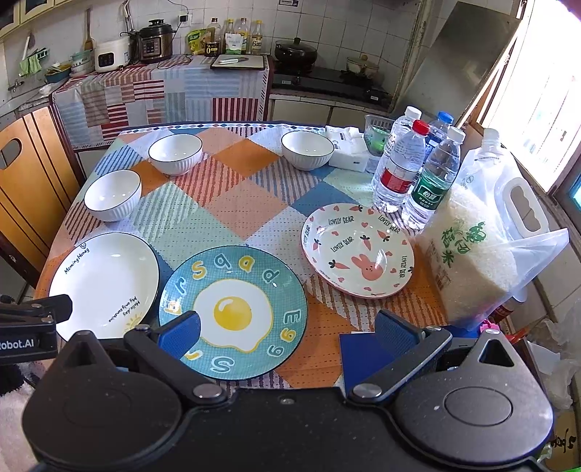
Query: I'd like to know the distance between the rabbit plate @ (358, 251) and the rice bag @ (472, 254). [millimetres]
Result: 197 mm.
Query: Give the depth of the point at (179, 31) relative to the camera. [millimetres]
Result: 1171 mm.
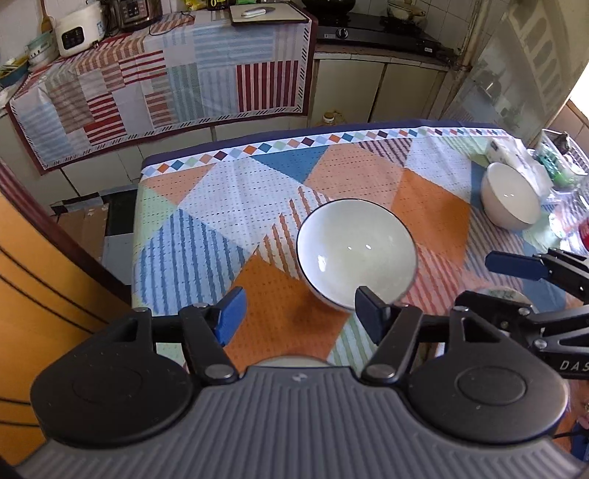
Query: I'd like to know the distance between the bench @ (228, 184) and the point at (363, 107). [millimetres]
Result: 1100 mm.
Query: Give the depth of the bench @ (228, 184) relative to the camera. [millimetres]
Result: 359 mm.
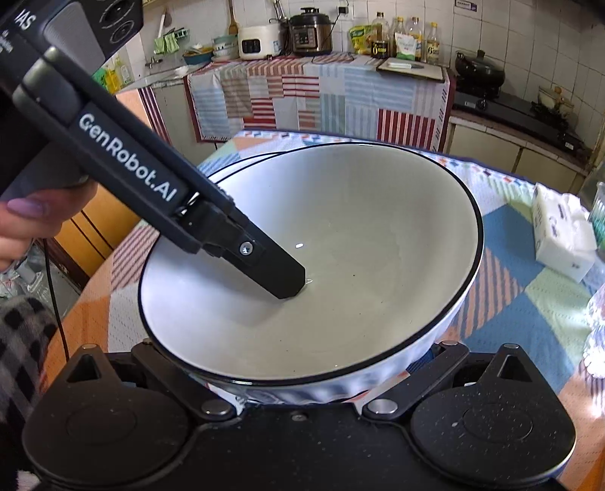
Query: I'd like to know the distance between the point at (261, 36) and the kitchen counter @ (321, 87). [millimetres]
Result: 490 mm.
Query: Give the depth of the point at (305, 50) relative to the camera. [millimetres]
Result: 1120 mm.
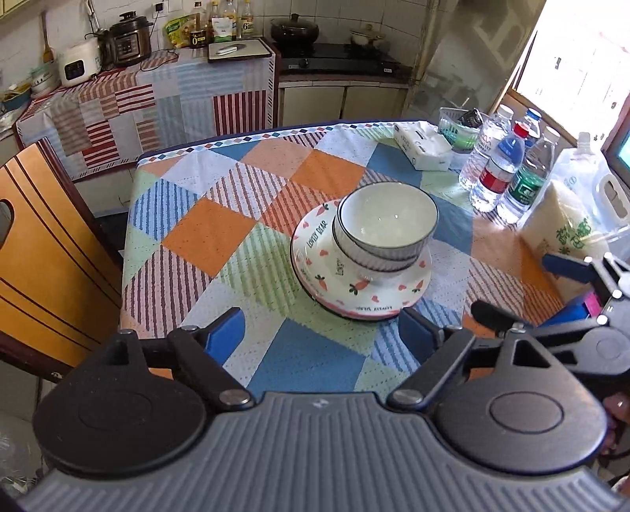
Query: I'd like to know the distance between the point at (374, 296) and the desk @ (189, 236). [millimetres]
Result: 302 mm.
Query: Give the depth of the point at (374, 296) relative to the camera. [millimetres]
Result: 384 mm.
